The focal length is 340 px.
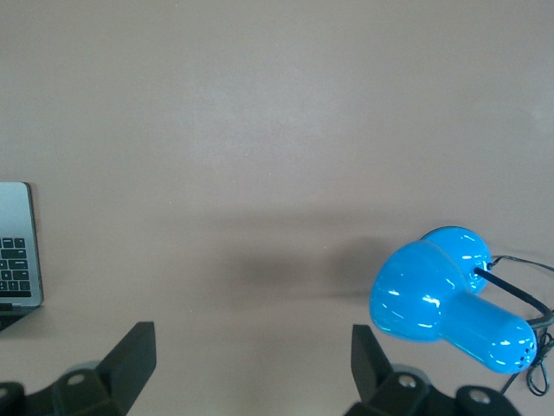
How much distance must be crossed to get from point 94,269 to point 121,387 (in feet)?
1.702

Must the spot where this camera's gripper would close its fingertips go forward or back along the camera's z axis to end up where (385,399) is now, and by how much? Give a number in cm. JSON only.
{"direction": "back", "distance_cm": 6.9}

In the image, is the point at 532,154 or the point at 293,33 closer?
the point at 293,33

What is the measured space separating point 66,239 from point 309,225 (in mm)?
409

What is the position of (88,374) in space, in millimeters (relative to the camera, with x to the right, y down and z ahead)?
(-61, 53, 107)

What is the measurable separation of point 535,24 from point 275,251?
541 millimetres

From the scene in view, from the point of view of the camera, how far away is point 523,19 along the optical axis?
1.689 feet

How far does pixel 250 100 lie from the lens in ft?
1.733

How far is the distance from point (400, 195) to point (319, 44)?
27.3cm

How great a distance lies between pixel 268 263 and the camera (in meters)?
0.569

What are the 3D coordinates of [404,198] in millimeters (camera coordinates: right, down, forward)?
(208, -19, 555)

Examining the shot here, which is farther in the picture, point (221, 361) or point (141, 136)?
point (221, 361)

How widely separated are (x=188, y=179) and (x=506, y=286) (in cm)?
50.9

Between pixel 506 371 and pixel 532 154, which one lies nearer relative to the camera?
pixel 506 371

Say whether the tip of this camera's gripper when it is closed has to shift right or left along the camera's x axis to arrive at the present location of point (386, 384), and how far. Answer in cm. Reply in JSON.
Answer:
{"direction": "right", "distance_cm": 4.4}

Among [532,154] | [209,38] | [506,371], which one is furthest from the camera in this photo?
[532,154]

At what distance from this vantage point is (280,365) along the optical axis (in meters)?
0.598

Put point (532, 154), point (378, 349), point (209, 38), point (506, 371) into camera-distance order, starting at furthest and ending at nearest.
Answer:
1. point (532, 154)
2. point (209, 38)
3. point (506, 371)
4. point (378, 349)

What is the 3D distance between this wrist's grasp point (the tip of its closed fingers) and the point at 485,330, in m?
0.230

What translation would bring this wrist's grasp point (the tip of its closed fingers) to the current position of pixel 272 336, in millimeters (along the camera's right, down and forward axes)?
(-1, 165, 426)

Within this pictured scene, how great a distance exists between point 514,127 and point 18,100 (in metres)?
0.795

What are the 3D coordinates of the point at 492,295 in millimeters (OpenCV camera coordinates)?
(377, 152, 588)

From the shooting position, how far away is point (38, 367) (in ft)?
1.943

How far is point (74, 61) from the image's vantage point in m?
0.516

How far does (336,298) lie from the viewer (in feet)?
1.905

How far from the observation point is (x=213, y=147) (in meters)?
0.538

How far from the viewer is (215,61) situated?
51.8 cm
